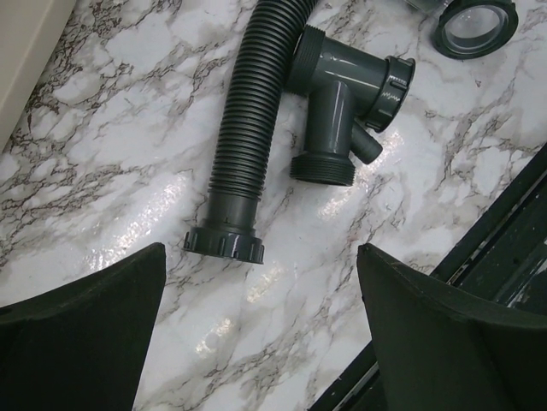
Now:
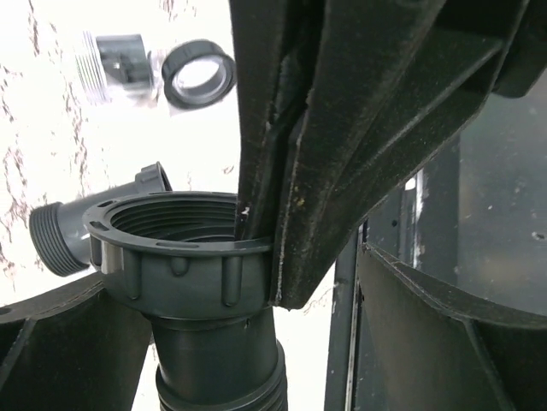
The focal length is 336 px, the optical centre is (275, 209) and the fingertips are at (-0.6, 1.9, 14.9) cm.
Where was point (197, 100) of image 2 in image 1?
[454, 48]
